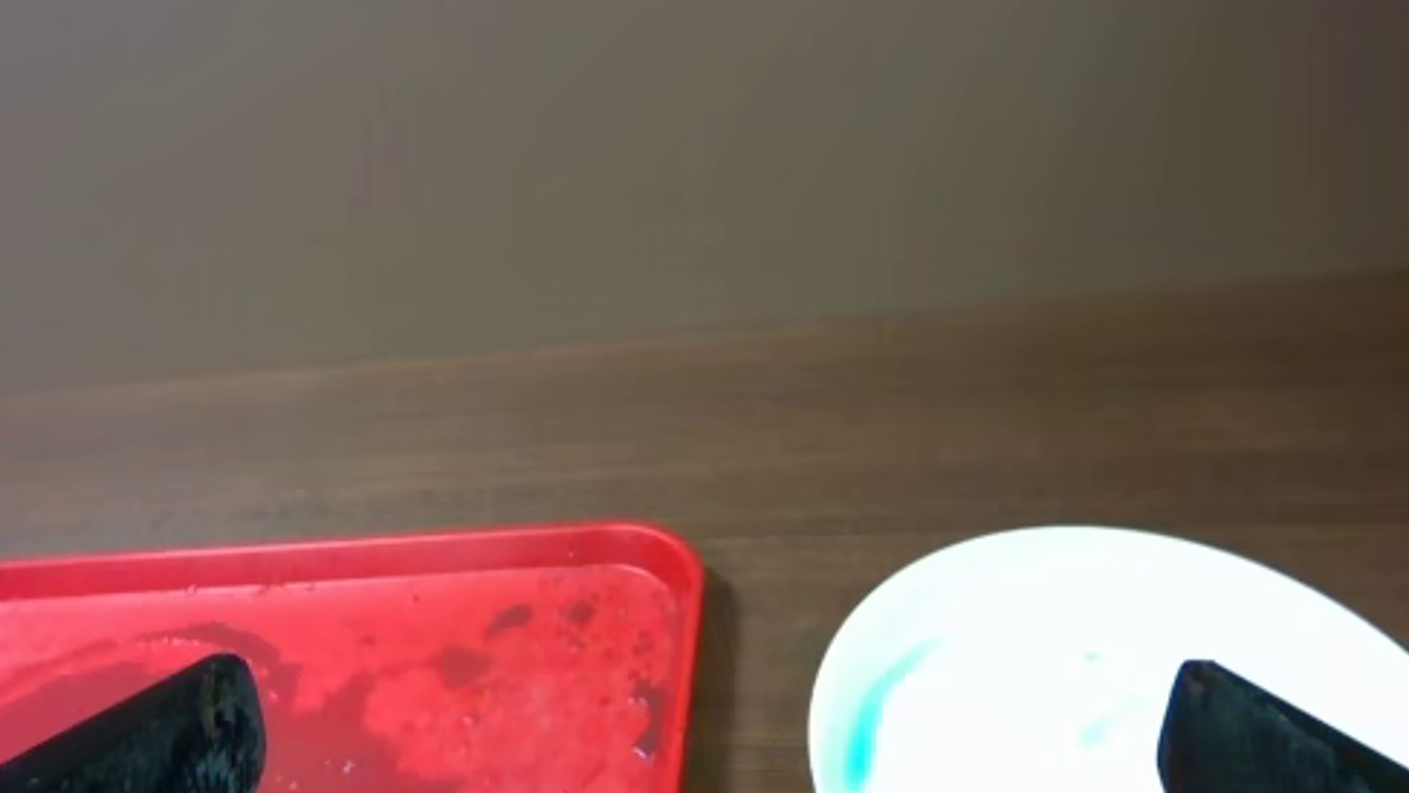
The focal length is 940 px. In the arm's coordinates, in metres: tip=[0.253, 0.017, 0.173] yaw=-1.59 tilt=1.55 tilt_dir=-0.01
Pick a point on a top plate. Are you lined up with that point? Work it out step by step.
Top plate: pixel (1126, 696)
Going straight down, the gripper lands: below the image
Gap right in the image ≈ 0.113 m
Gap up in the image ≈ 0.159 m
Image right, in the arm's axes = (cos(yaw), sin(yaw)) = (cos(-1.59), sin(-1.59)) = (-0.019, -1.000)
Image up, in the arm's axes = (-sin(yaw), cos(yaw)) = (1.000, -0.019)
Move = gap right × image right + gap up × image up = 0.113 × (-0.019, -1.000) + 0.159 × (1.000, -0.019) = (0.157, -0.116) m
Target = tip + move = (0.253, 0.017) + (0.157, -0.116) = (0.410, -0.099) m
Distance to move = √(0.157² + (-0.116)²) = 0.195 m
Lined up (within 0.02 m)? 0.195 ≥ 0.02, so no
